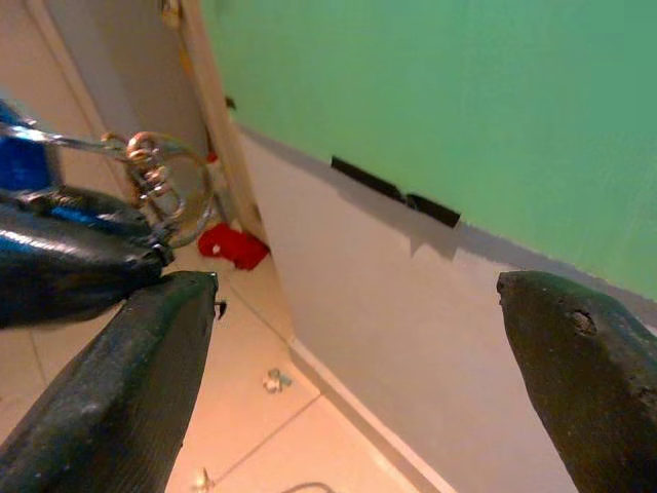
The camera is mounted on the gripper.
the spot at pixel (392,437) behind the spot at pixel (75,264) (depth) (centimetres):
69
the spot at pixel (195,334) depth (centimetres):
9
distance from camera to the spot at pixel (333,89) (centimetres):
41
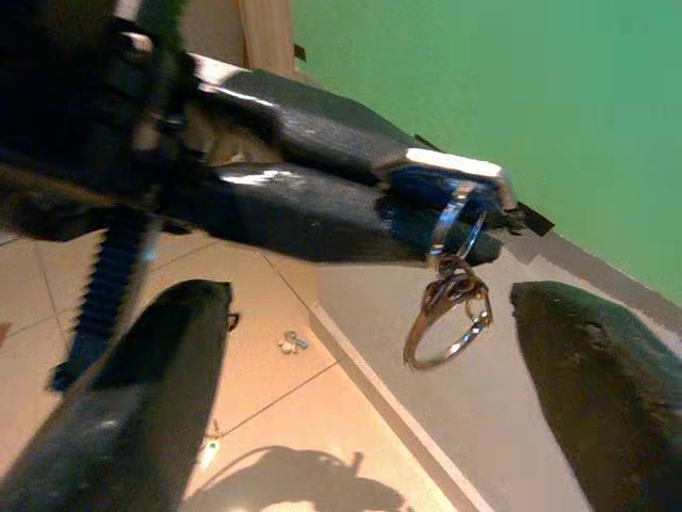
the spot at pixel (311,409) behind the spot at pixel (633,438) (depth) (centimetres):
85
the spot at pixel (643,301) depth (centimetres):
37
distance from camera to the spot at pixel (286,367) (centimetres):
98
